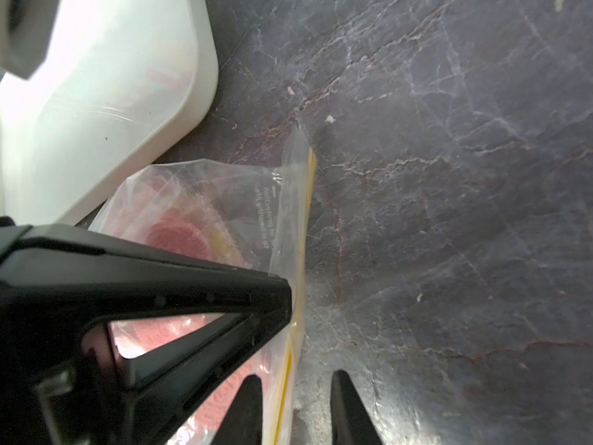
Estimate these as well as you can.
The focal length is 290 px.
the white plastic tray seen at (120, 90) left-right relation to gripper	Left
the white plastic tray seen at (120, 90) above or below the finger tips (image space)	Above
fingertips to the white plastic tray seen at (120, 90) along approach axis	0.21 meters
